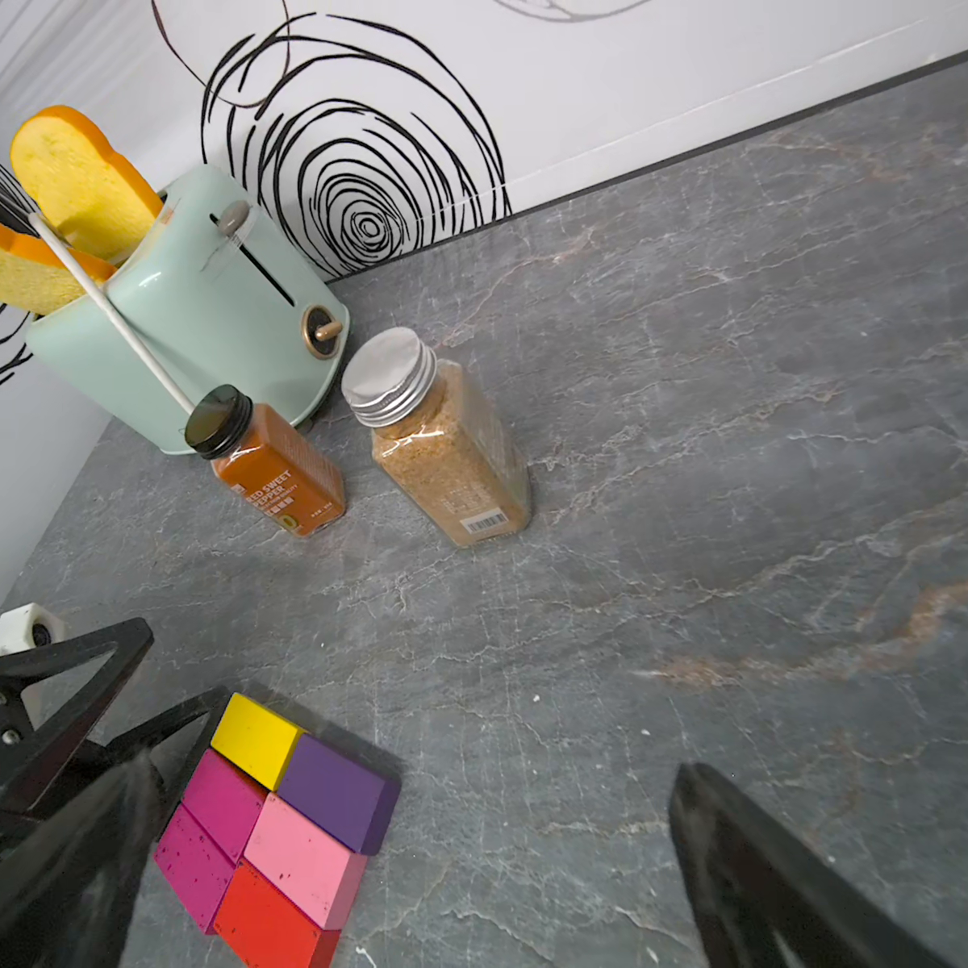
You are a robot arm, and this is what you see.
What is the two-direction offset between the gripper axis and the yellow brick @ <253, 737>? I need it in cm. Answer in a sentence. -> The in-plane displacement from the gripper axis to the yellow brick @ <253, 737> amounts to 9.0 centimetres to the left and 16.4 centimetres down.
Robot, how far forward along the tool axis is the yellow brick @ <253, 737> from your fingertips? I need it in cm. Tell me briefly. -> 14.6 centimetres more.
